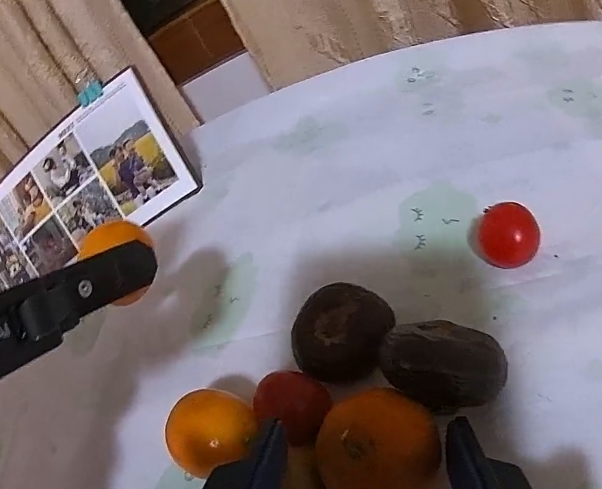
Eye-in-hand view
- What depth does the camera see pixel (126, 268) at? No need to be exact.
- 14 cm.
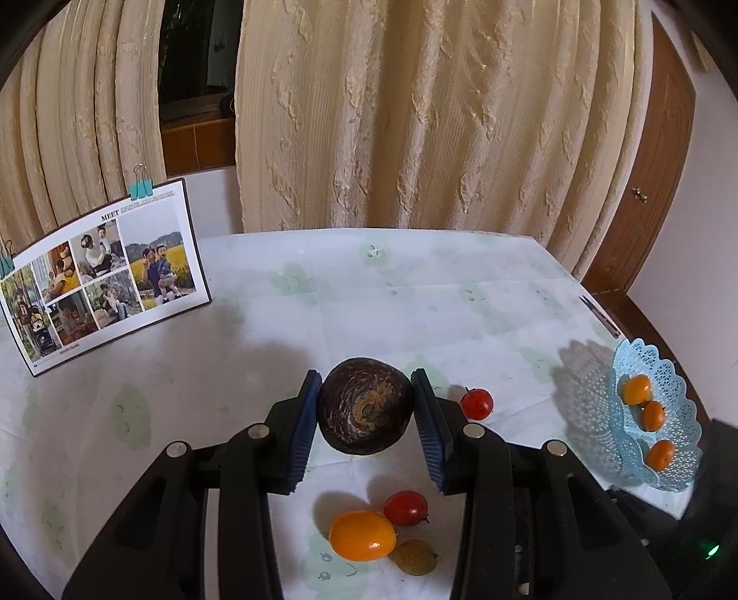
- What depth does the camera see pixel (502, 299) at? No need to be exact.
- 35 cm.
